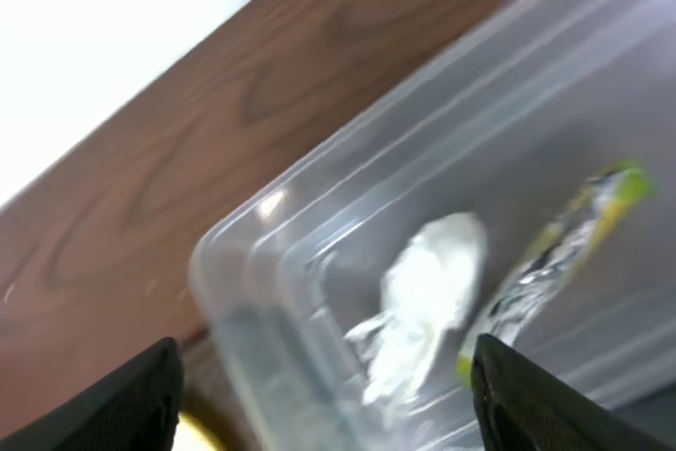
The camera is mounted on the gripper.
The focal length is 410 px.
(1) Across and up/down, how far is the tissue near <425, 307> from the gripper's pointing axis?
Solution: 5.5 cm right, then 5.8 cm down.
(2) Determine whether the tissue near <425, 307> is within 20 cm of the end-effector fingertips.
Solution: Yes.
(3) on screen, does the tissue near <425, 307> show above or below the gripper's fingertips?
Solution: Above.
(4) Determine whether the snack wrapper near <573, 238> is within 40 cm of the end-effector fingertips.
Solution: Yes.
